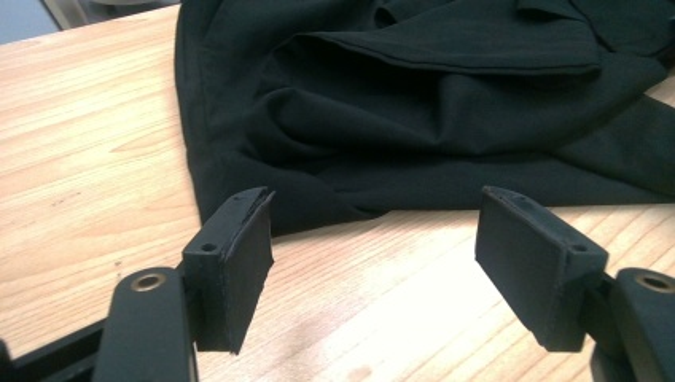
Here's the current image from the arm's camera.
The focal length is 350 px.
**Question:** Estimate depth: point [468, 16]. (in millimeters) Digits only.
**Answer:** 246

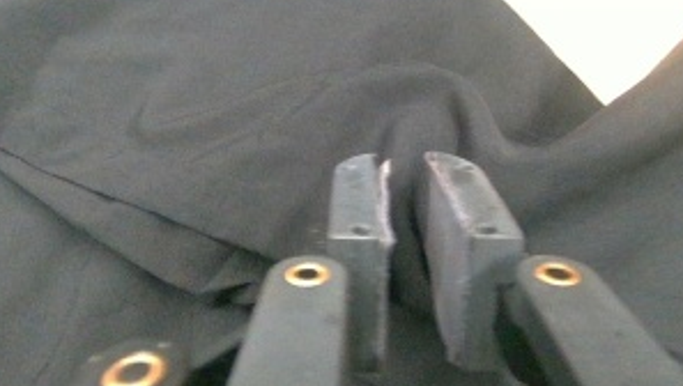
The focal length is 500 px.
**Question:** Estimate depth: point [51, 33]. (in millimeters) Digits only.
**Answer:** 203

